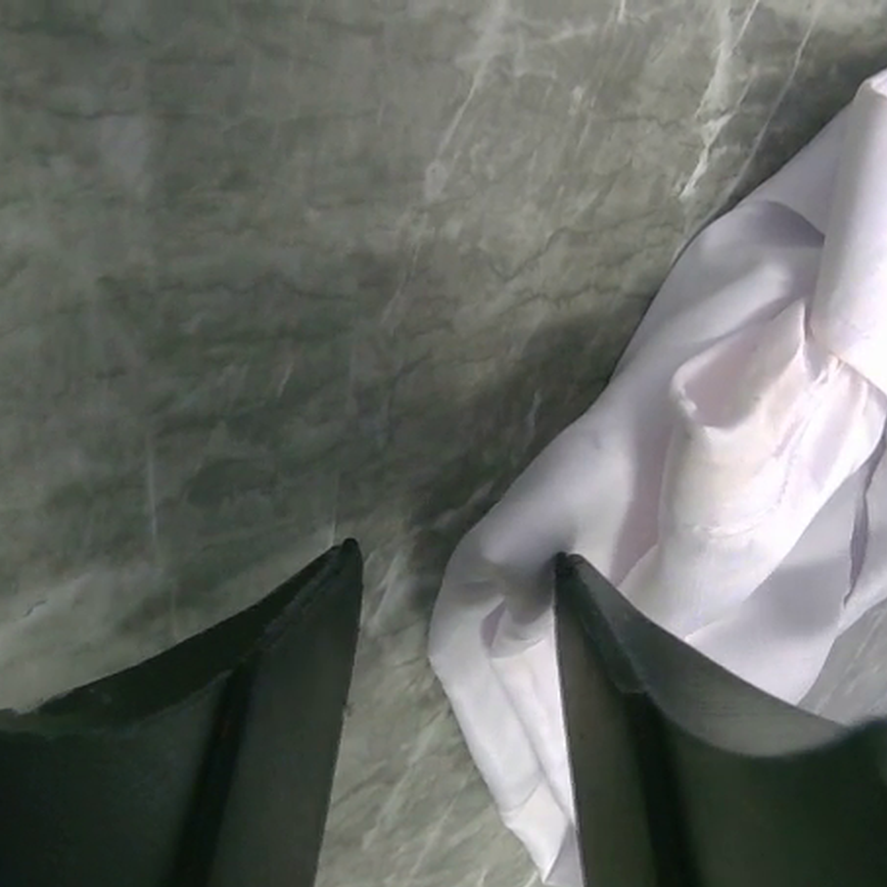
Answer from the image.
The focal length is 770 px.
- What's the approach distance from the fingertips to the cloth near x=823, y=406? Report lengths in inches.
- It's 1.4 inches.
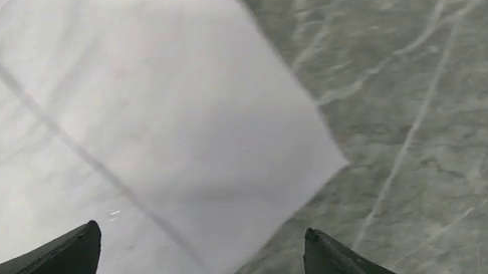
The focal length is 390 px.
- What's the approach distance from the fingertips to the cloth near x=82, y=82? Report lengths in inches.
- It's 3.8 inches.
